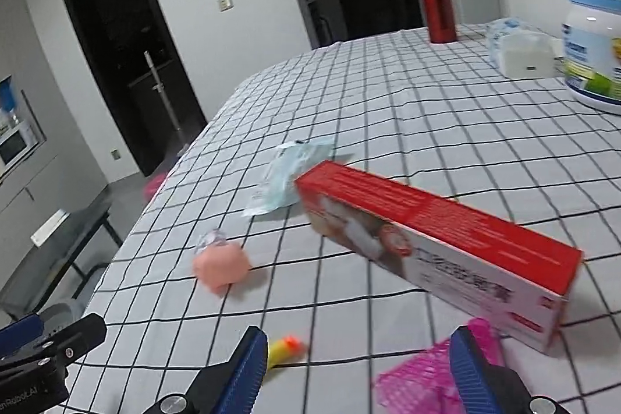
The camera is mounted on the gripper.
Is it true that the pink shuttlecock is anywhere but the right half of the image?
no

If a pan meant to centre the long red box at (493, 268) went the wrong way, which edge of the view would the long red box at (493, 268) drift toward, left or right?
right

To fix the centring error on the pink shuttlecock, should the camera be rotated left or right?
right

